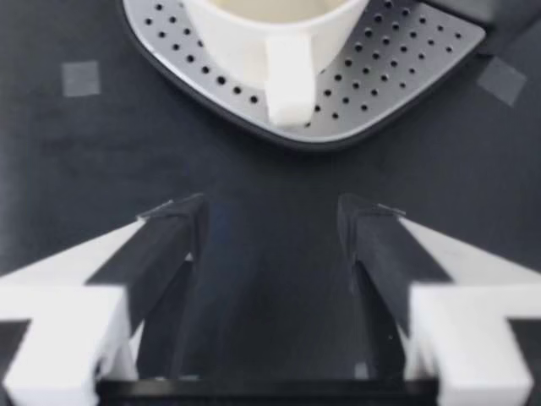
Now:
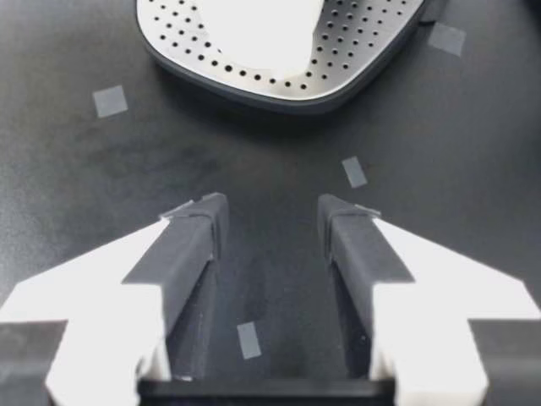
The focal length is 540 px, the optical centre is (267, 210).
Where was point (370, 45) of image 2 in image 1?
[402, 85]
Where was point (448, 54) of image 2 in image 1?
[497, 102]
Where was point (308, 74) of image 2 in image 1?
[317, 108]
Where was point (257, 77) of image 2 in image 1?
[253, 99]
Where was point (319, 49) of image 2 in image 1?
[337, 78]
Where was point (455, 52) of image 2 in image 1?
[506, 101]
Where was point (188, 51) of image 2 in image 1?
[178, 44]
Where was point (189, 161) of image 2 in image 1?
[159, 175]
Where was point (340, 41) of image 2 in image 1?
[365, 72]
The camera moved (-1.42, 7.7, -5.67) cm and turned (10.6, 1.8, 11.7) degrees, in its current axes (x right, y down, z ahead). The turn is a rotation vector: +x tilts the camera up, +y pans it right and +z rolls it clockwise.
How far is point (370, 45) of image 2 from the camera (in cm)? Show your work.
Same point in image 1: (402, 85)
Lens distortion: small
With the camera's turn undone = (402, 85) rotated by (-10.6, -1.8, -11.7) degrees = (363, 165)
Disparity in y = 165 − 45 = 120 px
Pixels from centre = 165 − 210 = -45 px
Depth = (focal length × move down − pixels from centre × move ahead) ÷ disparity = (540 × 7.7 − (-45) × (-5.67)) ÷ 120 = (4158 − 255.15) ÷ 120 = 3902.85 ÷ 120 = 32.5 cm
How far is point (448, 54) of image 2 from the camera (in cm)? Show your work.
Same point in image 1: (497, 102)
Lens distortion: small
With the camera's turn undone = (497, 102) rotated by (-10.6, -1.8, -11.7) degrees = (456, 163)
Disparity in y = 163 − 54 = 109 px
Pixels from centre = 163 − 210 = -47 px
Depth = (focal length × move down − pixels from centre × move ahead) ÷ disparity = (540 × 7.7 − (-47) × (-5.67)) ÷ 109 = (4158 − 266.49) ÷ 109 = 3891.51 ÷ 109 = 35.7 cm
